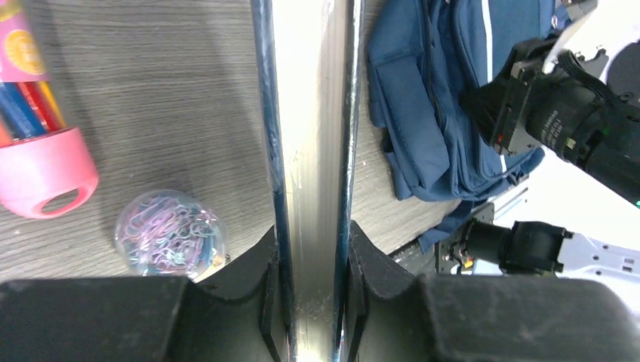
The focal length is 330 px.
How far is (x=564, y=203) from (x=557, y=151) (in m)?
0.585

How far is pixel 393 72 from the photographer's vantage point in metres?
0.320

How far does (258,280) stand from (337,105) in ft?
0.139

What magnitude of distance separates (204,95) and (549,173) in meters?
0.770

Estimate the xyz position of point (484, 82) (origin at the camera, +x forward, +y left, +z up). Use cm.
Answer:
(34.4, -17.6, 10.6)

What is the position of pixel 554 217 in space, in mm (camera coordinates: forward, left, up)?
(734, -534, -81)

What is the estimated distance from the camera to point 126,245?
0.187m

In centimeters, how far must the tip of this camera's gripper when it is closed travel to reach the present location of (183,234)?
8.8

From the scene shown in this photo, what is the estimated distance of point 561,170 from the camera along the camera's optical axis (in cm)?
70.2

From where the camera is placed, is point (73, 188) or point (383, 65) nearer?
point (73, 188)

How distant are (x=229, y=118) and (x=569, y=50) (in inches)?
10.38

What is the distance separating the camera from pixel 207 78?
0.236m

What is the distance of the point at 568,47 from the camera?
24.3 cm

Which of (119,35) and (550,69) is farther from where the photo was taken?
(550,69)

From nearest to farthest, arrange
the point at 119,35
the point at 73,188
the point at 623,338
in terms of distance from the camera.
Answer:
the point at 623,338, the point at 73,188, the point at 119,35

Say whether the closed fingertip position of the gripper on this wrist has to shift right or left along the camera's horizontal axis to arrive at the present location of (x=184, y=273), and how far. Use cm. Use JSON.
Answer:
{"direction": "left", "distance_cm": 7.8}

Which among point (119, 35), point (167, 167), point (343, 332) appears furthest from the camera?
point (167, 167)

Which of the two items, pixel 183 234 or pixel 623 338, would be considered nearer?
pixel 623 338

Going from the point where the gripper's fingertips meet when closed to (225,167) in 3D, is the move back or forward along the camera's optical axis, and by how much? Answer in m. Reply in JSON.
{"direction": "forward", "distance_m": 0.106}

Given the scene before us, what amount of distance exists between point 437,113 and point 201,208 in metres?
0.242

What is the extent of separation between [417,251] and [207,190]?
0.328 m

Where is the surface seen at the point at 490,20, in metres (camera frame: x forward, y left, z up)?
(0.337, -0.179, 0.169)

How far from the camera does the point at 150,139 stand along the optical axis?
8.56 inches

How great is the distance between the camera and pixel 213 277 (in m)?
0.077

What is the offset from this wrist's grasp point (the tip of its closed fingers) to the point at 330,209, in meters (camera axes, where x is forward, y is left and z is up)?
(-0.069, -0.006, 0.012)

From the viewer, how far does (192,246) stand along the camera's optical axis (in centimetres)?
19.7

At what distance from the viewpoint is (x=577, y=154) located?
237 millimetres
